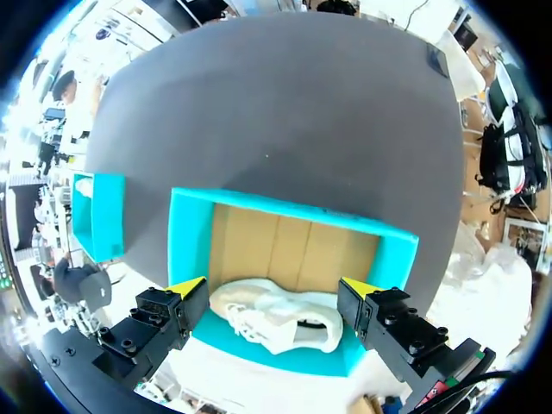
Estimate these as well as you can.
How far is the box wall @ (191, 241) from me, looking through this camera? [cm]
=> approximately 32 centimeters
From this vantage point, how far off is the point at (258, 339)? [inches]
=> approximately 11 inches
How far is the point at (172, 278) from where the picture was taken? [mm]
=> approximately 279 millimeters
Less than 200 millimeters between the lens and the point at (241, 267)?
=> no
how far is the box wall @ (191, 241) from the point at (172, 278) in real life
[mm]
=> approximately 82 millimeters
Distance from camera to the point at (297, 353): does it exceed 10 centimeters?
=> yes
